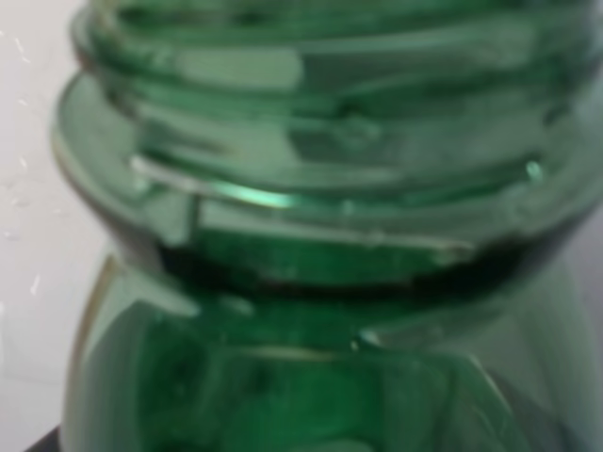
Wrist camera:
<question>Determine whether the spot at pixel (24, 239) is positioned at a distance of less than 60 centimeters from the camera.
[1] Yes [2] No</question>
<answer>[1]</answer>
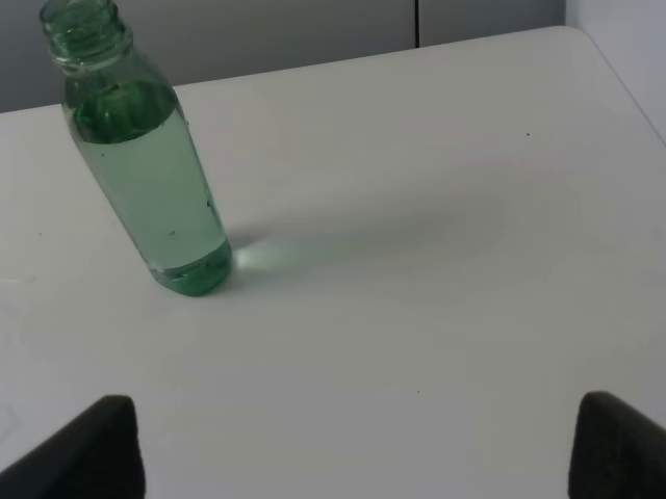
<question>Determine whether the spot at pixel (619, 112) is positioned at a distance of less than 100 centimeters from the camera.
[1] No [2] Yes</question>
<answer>[2]</answer>
